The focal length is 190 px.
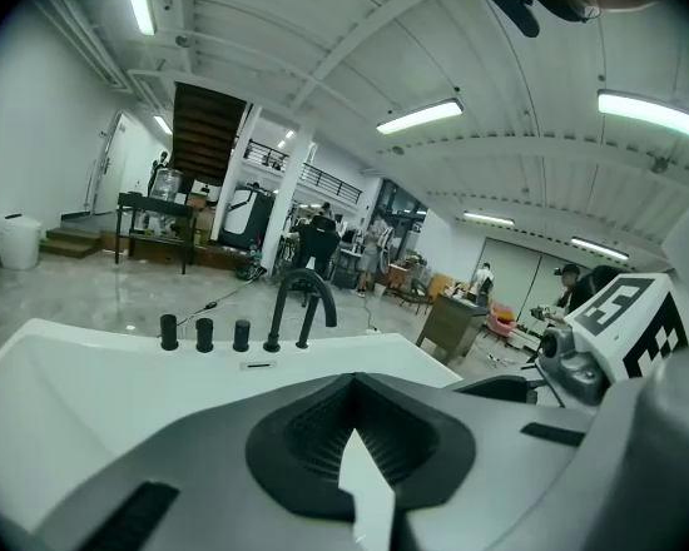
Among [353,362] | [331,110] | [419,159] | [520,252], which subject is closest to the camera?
[353,362]

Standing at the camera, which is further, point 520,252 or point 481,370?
point 520,252

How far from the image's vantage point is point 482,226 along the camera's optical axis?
459.6 cm

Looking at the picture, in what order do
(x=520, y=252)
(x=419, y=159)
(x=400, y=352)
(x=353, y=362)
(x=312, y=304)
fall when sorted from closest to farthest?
1. (x=312, y=304)
2. (x=353, y=362)
3. (x=400, y=352)
4. (x=419, y=159)
5. (x=520, y=252)

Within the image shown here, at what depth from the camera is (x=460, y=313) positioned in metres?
1.79

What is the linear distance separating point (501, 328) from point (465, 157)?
3.59 meters

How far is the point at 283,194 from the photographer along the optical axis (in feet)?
9.16

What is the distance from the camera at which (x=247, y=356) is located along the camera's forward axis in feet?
1.55

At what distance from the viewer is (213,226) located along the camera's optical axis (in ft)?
8.51

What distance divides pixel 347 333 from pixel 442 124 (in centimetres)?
294.4

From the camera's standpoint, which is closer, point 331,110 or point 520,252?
point 331,110

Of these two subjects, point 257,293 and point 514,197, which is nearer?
point 257,293

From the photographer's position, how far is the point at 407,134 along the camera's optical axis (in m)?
2.49

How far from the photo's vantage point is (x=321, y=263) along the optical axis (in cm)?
239.0

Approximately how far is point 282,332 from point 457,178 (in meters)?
4.00

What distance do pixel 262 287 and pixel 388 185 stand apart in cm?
503.7

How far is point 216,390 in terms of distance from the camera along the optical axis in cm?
42.4

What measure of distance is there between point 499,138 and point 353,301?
3217 millimetres

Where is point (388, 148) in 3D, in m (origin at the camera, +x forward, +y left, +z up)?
(3.119, -0.820, 2.383)

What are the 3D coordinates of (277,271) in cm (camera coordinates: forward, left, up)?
(308.8, 112.9, 7.9)

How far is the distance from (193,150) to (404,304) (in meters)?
5.59

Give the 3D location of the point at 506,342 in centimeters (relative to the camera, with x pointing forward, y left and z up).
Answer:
(357.2, -393.7, -159.7)

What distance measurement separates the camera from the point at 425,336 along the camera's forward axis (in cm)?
206.2
